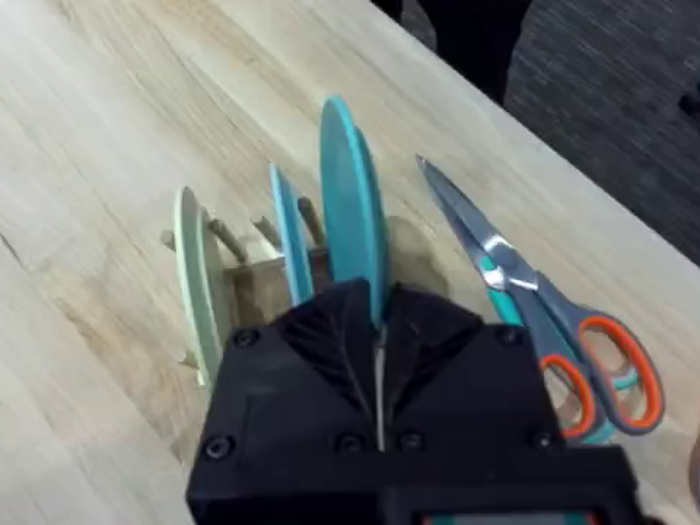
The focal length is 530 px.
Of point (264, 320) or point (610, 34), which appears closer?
point (264, 320)

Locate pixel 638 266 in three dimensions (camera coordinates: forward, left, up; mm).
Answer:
(333, -184, -2)

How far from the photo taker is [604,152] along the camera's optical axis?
4.217 ft

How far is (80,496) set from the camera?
0.326 meters

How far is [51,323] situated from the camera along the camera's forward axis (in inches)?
14.13

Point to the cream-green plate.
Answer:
(201, 293)

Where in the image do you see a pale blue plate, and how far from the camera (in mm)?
(289, 235), 234 mm

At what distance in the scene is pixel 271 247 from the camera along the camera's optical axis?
0.344 metres

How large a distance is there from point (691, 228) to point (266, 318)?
1220 millimetres

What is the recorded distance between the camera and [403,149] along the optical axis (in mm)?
372

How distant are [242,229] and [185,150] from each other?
76 millimetres

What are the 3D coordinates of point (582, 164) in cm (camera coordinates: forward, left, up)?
(128.2, -57.1, 24.2)

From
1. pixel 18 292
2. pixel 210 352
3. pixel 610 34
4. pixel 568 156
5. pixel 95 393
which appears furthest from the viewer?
pixel 610 34

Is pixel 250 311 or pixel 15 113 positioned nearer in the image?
pixel 250 311

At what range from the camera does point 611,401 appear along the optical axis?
0.943 ft

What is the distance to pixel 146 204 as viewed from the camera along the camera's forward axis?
378mm

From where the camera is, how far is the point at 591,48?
53.95 inches

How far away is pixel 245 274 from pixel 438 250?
128 mm

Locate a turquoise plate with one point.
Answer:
[347,191]

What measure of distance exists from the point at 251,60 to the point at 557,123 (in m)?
1.112
